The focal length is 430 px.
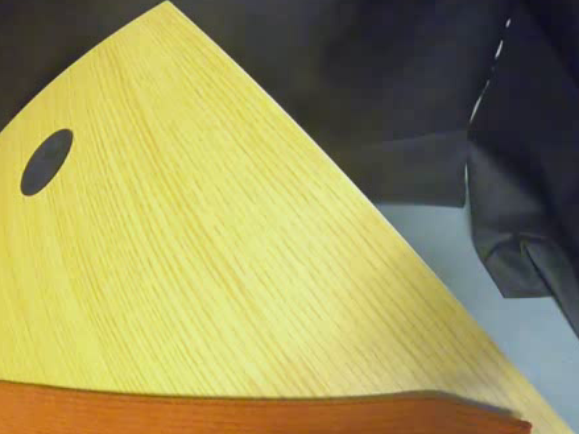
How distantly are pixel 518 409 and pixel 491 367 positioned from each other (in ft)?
0.06

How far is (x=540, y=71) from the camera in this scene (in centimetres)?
46.9

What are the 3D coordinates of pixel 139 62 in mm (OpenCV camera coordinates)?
(-116, -129, 273)

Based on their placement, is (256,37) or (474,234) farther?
(474,234)

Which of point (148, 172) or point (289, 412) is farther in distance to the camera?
point (148, 172)

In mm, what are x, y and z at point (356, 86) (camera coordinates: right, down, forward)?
(73, -196, 531)

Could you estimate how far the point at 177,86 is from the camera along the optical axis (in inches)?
9.11

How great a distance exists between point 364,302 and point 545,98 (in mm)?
523

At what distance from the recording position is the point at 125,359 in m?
0.17

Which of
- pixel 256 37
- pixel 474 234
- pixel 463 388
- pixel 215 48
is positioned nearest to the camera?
pixel 463 388

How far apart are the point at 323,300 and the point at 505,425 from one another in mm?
75

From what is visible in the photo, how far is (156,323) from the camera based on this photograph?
165mm

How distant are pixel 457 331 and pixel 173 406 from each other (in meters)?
0.11

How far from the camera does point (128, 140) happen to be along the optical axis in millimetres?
227

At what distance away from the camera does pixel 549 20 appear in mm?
386

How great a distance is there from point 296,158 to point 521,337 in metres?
0.80

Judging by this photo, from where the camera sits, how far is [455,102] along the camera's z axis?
640 mm

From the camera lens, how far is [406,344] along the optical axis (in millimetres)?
120

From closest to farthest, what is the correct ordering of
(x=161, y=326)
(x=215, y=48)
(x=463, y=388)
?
1. (x=463, y=388)
2. (x=161, y=326)
3. (x=215, y=48)

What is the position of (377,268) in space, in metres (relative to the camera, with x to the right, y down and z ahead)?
(0.029, 0.019, 0.135)

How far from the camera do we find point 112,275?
0.19m

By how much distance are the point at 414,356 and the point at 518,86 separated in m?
0.57

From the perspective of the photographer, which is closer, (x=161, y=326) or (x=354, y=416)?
(x=354, y=416)
